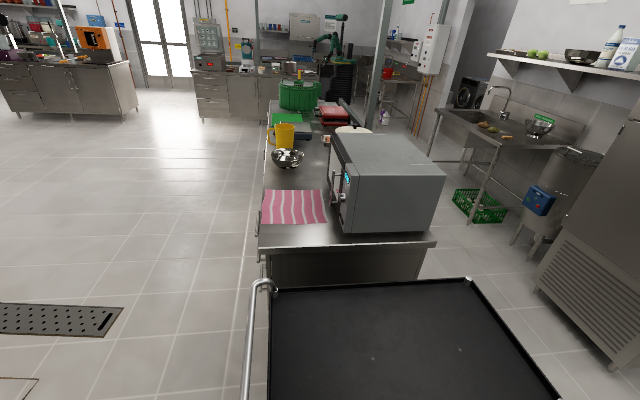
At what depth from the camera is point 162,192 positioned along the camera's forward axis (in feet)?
10.06

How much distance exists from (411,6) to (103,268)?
21.190ft

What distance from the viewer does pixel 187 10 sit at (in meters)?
6.46

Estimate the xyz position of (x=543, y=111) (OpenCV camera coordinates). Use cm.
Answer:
(219.3, -86.9, 277.0)

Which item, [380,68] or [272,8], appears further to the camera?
[272,8]

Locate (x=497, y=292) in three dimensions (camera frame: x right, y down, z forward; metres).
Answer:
(1.364, 0.711, 2.168)

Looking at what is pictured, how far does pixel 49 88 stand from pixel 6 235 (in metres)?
3.40

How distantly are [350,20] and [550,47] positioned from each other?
5.39 metres

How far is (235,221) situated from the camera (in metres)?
2.71

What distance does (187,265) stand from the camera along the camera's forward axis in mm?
2197

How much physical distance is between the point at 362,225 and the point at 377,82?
128.2cm

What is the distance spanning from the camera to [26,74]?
4332 millimetres

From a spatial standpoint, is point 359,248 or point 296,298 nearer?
point 296,298

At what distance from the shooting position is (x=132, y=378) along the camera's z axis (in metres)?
1.50

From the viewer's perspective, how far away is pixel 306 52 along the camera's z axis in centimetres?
714.0

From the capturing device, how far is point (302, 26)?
6278mm

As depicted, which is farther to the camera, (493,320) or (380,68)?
(380,68)

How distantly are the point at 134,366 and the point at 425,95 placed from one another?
5317 mm

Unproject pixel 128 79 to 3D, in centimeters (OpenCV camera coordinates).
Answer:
(-341.0, -214.6, 502.5)

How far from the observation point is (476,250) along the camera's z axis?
8.461 ft

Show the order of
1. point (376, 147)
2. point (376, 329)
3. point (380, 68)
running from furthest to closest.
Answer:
point (380, 68), point (376, 147), point (376, 329)

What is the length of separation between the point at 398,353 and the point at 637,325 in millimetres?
1633

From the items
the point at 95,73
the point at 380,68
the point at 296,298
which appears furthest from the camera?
the point at 95,73
